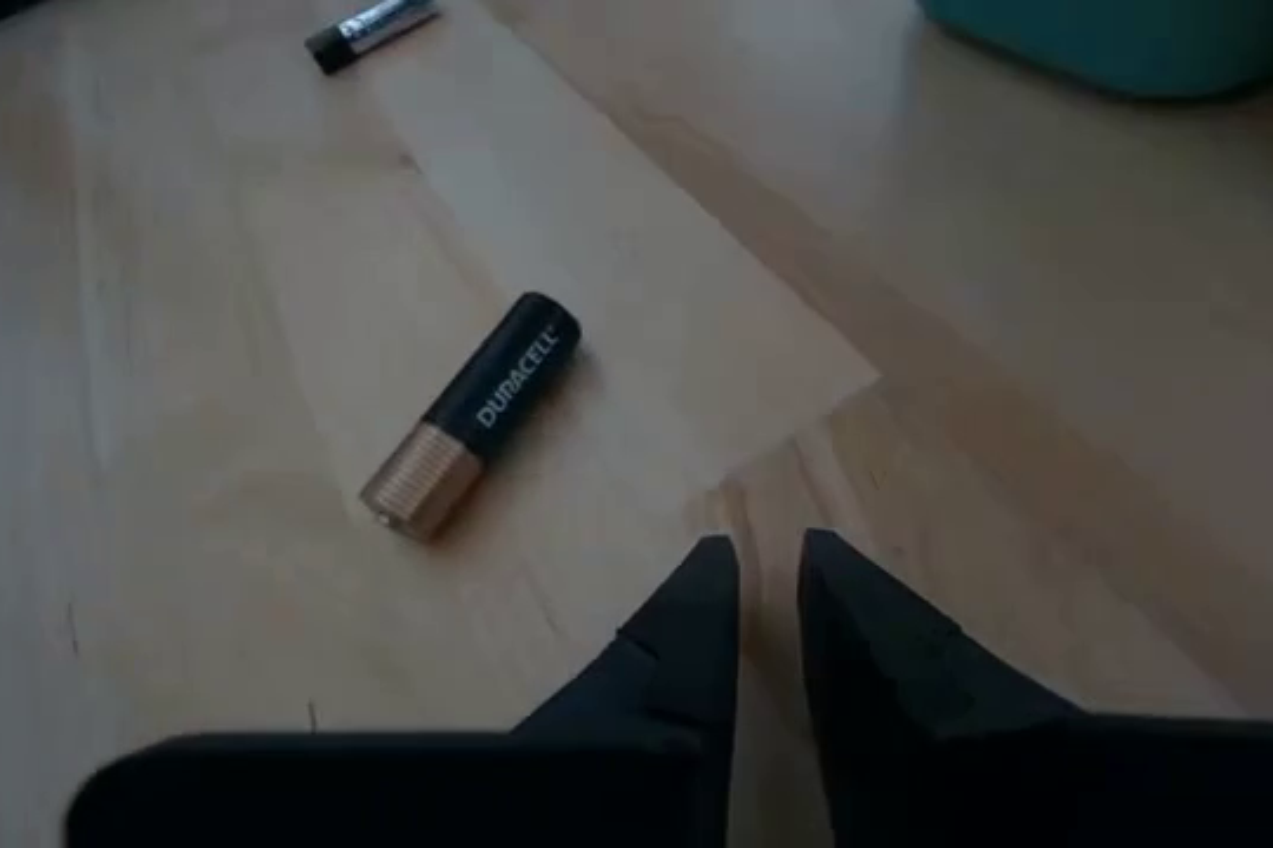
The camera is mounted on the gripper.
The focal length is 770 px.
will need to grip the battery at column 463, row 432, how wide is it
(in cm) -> About 1.4 centimeters
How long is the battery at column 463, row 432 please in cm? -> About 4.8 centimeters
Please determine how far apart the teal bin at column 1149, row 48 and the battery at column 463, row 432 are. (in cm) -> About 14.2 centimeters
